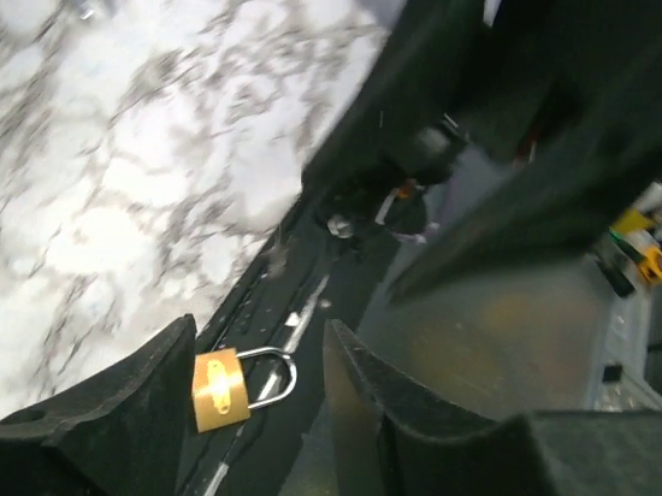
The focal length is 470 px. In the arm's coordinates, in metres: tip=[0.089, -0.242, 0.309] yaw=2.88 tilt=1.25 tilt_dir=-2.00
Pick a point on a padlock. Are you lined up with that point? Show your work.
Padlock: pixel (219, 388)
Going straight down, the gripper lands at: (122, 398)
Gap right in the picture ≈ 0.080 m
Gap up in the picture ≈ 0.010 m
Picture right, in the arm's axes = (cos(yaw), sin(yaw)) = (cos(2.88), sin(2.88)) = (-0.966, 0.259)
Picture up, in the arm's axes = (-sin(yaw), cos(yaw)) = (-0.259, -0.966)
Move = gap right × picture right + gap up × picture up = 0.080 × (-0.966, 0.259) + 0.010 × (-0.259, -0.966) = (-0.080, 0.011) m
New position = tip + move = (0.089, -0.242) + (-0.080, 0.011) = (0.009, -0.231) m
Distance to move = √((-0.080)² + 0.011²) = 0.081 m
Lined up (within 0.02 m)? 0.081 ≥ 0.02, so no
